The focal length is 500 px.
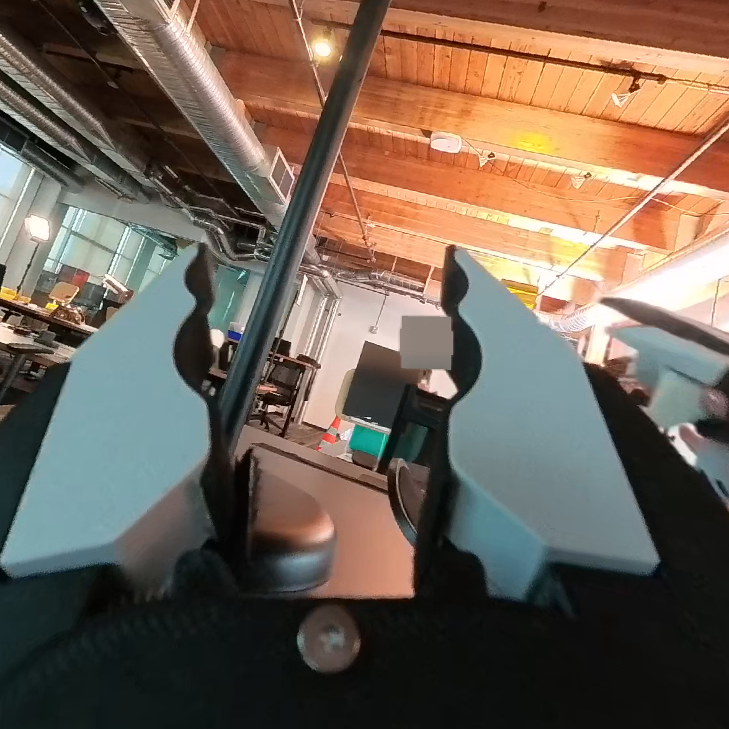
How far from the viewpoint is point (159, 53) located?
9.557ft

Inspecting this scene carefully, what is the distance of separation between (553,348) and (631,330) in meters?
0.27

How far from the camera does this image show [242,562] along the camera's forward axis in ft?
1.11

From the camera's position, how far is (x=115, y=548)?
0.06 metres

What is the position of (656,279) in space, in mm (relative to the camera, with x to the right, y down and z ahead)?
(2590, -816, 4583)

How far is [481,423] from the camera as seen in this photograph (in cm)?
8.3

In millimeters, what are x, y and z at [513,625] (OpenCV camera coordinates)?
(15, 26, 57)

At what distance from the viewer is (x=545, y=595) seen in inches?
2.72

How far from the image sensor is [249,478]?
0.40 meters

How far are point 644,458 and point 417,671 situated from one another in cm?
4.7

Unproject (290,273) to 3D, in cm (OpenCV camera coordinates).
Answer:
(-6.9, -8.7, 44.4)

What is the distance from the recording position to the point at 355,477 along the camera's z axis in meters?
0.86

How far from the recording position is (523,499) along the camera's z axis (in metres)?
0.07

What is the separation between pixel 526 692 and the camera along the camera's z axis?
0.172ft
